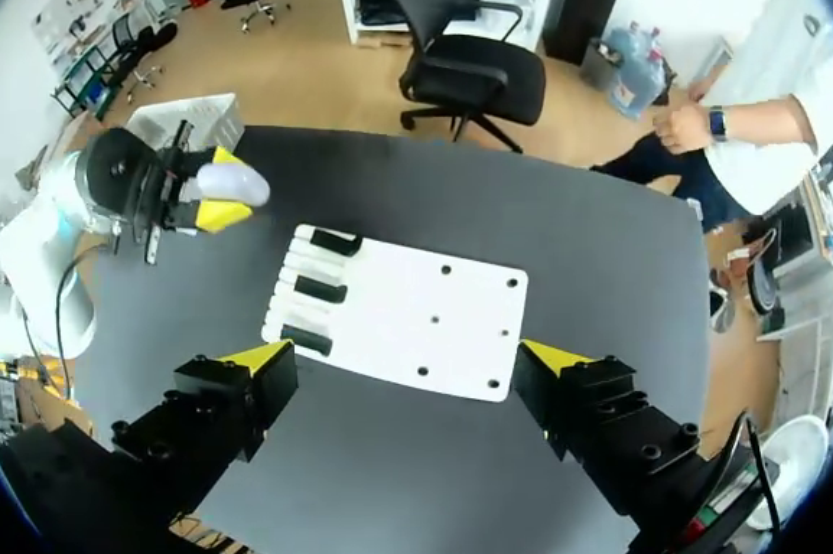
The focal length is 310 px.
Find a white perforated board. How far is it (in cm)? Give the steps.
Location: (425, 321)
Endpoints: (381, 379), (409, 249)
Size in pixels = √((409 - 381)² + (379 - 249)²) = 133 px
Actual size ≈ 15.6 cm
Depth = focal length · actual size / size in pixels = 310 · 15.6 / 133 = 36.4 cm
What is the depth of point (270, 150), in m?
0.443
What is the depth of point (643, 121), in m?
1.453
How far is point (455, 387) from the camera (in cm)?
30.8
